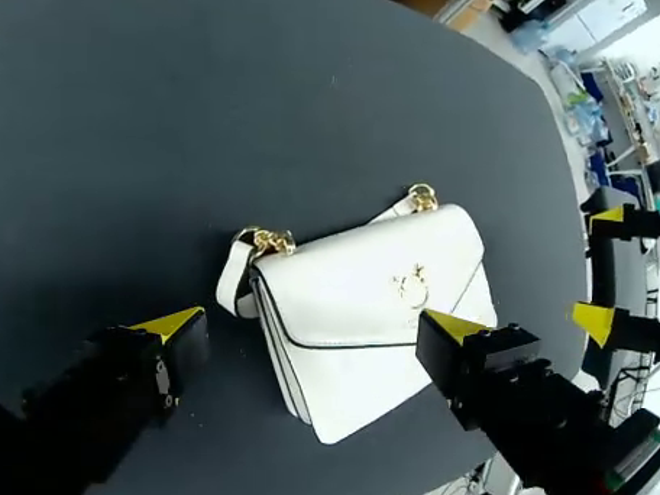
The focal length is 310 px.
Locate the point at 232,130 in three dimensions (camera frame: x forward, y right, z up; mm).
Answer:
(239, -83, 99)

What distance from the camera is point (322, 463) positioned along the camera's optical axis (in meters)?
0.23

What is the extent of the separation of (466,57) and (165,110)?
0.48 metres

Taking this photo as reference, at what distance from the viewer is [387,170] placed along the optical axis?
300mm

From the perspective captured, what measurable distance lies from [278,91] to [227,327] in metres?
0.22

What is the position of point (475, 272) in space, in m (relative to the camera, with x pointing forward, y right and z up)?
(0.259, 0.133, -0.026)

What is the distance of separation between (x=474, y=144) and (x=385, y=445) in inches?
15.12

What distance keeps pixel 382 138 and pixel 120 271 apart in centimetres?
27.6

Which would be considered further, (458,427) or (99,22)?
(458,427)

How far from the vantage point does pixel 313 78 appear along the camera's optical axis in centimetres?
28.0

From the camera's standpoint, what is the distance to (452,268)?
246 mm

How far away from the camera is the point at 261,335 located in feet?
0.75

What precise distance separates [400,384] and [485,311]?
115 millimetres

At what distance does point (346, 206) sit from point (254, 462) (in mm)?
246

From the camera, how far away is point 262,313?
20.3 cm

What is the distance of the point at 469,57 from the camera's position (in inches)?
16.69

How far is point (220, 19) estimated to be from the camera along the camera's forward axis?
0.807 ft

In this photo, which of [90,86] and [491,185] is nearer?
[90,86]

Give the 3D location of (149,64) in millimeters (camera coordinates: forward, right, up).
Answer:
(211, -168, 166)

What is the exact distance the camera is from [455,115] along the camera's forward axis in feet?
1.20

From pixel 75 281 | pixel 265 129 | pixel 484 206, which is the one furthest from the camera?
pixel 484 206

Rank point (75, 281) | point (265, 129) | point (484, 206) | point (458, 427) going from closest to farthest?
point (75, 281)
point (265, 129)
point (458, 427)
point (484, 206)
